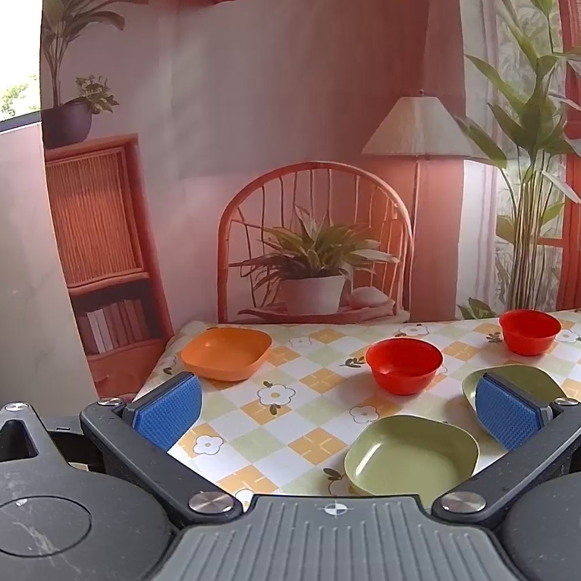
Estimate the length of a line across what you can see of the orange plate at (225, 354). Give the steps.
True span ≈ 14.9 cm
Edge pixels: (181, 352), (266, 356)
Span in the image = √((266 - 181)² + (356 - 352)²) = 85 px
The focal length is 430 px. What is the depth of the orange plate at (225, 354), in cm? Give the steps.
Distance from the camera = focal length · true span / span in the image = 430 · 14.9 / 85 = 75.4 cm
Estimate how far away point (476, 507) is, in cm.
5.7
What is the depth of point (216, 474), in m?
0.471
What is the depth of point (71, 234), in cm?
74.9
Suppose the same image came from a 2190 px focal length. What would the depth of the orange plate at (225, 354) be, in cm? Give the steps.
Distance from the camera = focal length · true span / span in the image = 2190 · 14.9 / 85 = 383.9 cm
